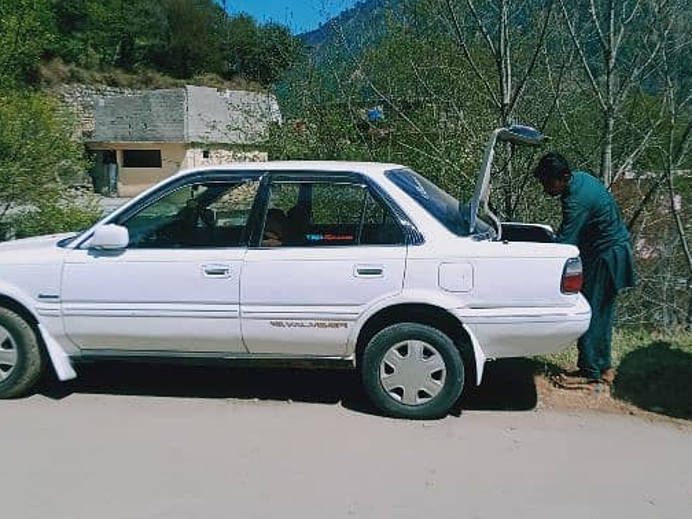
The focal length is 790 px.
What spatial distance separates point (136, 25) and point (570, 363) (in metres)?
63.2

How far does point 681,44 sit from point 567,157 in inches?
73.3

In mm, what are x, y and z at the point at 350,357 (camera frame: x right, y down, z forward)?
(33, 643, 5179)

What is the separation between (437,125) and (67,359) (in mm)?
6215

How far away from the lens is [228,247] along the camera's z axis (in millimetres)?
5210

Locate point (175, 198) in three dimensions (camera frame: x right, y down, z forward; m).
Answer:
(-1.15, -0.41, 5.39)

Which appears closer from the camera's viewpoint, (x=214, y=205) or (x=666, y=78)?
(x=214, y=205)

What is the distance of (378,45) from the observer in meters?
11.2

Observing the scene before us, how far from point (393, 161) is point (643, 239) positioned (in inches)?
157

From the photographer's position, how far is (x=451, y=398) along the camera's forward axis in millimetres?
5007

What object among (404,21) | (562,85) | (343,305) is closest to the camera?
(343,305)

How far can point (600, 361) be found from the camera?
18.8 feet

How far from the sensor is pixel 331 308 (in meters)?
5.02

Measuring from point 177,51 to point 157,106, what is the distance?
15.1 m

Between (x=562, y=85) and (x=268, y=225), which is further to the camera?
(x=562, y=85)

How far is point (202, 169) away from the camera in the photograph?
5.42 metres

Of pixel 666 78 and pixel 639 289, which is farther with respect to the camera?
pixel 639 289

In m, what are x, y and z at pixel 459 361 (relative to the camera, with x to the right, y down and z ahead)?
(0.71, 0.64, 4.94)

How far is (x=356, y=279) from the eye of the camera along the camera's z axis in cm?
498

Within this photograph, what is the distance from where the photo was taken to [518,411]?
210 inches

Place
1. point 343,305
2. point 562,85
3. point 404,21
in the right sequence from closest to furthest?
1. point 343,305
2. point 562,85
3. point 404,21

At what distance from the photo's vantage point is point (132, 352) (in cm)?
539

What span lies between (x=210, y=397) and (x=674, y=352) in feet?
12.0
